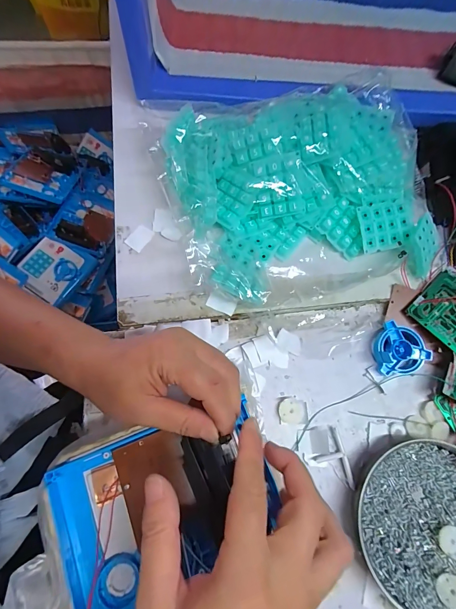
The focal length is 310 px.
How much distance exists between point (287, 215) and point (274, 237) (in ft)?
0.089

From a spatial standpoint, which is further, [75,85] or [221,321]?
[75,85]

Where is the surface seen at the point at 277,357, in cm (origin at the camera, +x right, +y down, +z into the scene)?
(5.1, 5.4, 31.7)

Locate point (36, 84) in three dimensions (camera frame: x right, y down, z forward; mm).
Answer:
(-514, -591, 828)

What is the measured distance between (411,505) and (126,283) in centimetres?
34.5

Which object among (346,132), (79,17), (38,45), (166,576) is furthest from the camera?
(79,17)

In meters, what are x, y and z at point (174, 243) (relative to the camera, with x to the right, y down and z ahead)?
(-0.058, -0.066, 0.335)

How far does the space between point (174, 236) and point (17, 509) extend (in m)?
0.296

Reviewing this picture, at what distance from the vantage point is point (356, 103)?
0.345m

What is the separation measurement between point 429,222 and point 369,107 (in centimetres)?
14.6

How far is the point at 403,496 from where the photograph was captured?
0.942ft

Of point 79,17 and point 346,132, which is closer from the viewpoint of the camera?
point 346,132

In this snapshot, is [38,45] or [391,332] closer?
[391,332]

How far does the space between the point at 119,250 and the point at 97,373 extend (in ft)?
0.508

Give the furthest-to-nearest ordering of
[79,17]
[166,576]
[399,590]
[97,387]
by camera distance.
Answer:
[79,17], [399,590], [97,387], [166,576]

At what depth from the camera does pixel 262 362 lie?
1.031ft

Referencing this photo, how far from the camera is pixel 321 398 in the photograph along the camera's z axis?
1.020 feet

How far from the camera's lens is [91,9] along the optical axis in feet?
3.636

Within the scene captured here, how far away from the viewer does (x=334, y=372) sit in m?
0.320

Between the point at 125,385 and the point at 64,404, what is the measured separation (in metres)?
0.181

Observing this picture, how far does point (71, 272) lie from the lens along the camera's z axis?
2.296 feet

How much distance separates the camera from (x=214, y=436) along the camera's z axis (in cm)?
21.1

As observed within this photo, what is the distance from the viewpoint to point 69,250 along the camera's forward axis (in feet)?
2.353
